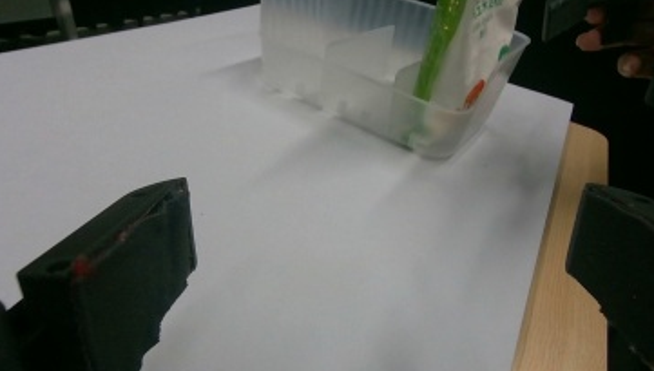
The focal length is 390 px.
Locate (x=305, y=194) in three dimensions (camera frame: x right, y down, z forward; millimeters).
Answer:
(-15, 6, 278)

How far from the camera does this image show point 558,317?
23.8 centimetres

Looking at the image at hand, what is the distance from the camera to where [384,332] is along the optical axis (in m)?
0.198

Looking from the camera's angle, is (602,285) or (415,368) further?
(415,368)

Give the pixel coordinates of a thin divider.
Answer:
(359,55)

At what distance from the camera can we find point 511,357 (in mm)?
194

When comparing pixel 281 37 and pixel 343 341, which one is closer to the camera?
pixel 343 341

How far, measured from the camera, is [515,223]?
28.1 centimetres

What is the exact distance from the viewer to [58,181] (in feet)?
0.846

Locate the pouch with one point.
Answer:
(475, 28)

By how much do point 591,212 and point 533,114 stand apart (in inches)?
16.67

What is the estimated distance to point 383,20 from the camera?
0.435m

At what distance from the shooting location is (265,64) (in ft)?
1.292

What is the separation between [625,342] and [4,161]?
33.4 cm

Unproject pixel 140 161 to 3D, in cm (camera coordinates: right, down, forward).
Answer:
(-13.2, -1.7, 28.4)

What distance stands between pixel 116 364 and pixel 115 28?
257.2cm

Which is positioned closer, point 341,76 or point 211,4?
point 341,76

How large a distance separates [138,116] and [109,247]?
304 millimetres

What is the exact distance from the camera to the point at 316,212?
0.867 feet

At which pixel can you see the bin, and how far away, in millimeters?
(323, 20), 459 millimeters
